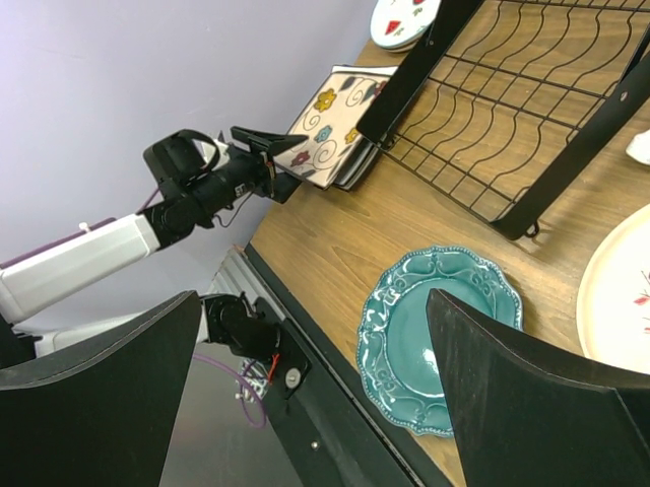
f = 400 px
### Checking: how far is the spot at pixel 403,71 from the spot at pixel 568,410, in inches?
22.2

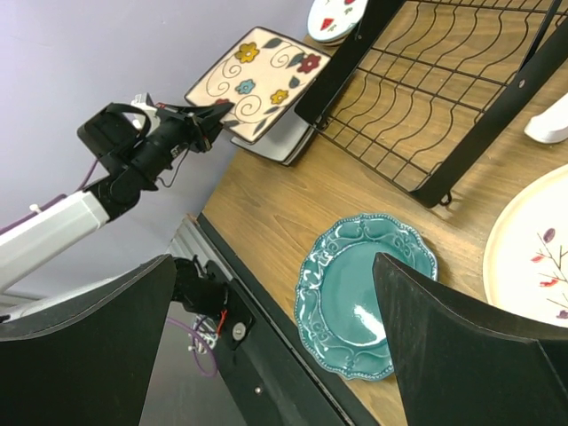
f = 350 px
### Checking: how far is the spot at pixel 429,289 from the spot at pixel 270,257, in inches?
19.8

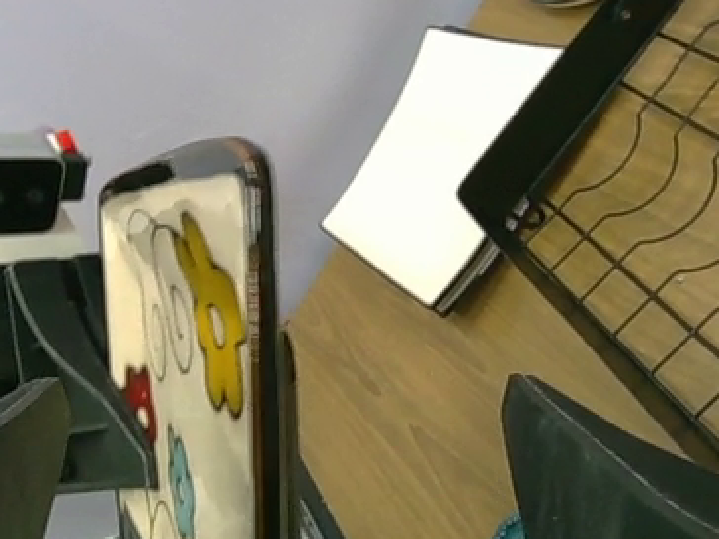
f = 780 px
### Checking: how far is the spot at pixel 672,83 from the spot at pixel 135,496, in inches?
15.9

